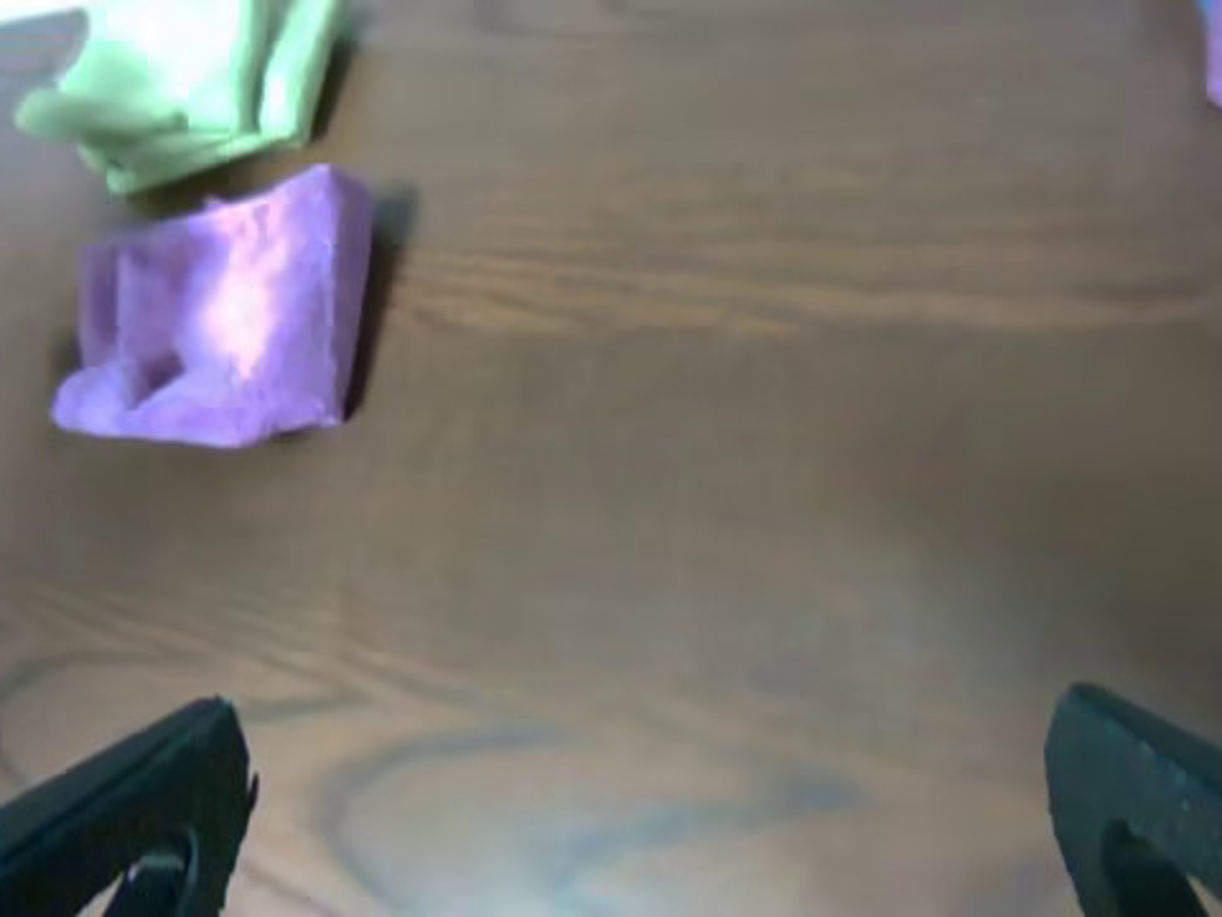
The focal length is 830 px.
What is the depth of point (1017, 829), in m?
0.25
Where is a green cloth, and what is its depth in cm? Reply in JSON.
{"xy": [187, 90], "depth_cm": 49.4}
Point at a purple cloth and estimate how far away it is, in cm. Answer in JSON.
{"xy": [220, 291], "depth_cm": 42.8}
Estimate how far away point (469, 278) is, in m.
0.42
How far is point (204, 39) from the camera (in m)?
0.50
